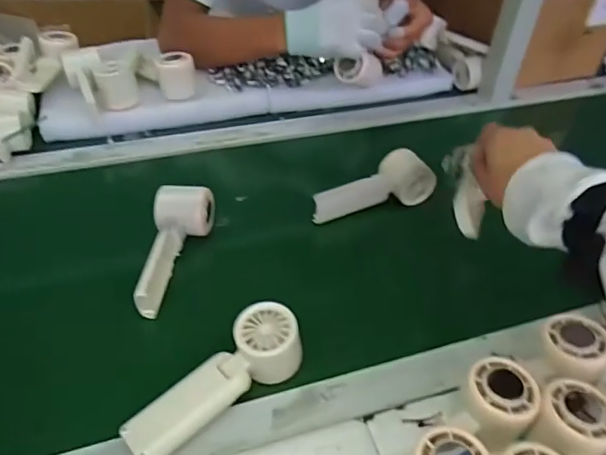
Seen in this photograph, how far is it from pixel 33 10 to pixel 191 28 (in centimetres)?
75.1

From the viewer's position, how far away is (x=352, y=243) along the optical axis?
2.134ft

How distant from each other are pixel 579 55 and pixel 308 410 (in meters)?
0.794

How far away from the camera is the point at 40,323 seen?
683 mm

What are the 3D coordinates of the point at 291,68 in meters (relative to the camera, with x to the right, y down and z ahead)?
(-0.018, -0.254, 0.799)

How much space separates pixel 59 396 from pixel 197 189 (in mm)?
353

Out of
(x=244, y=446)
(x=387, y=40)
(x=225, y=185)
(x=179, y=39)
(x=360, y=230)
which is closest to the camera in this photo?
(x=244, y=446)

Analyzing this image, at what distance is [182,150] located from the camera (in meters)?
0.715

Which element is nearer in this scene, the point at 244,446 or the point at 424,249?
the point at 244,446

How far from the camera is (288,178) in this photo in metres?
0.930

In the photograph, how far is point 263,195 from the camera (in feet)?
3.070

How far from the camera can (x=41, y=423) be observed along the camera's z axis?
0.644 metres

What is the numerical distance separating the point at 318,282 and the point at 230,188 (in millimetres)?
338

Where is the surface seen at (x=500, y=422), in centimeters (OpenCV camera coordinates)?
(14.9, 14.7, 37.7)

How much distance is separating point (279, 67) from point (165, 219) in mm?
368

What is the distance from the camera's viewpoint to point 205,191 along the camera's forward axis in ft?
1.870

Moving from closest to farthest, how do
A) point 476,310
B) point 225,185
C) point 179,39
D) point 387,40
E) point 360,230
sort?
point 476,310 → point 360,230 → point 387,40 → point 179,39 → point 225,185

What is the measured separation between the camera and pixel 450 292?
0.605m

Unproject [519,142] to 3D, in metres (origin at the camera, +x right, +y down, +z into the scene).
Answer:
(0.196, -0.077, 0.451)

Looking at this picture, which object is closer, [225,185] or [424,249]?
[424,249]

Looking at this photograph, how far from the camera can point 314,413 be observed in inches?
17.28

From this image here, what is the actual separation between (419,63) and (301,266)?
0.425m

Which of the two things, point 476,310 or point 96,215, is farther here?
point 96,215
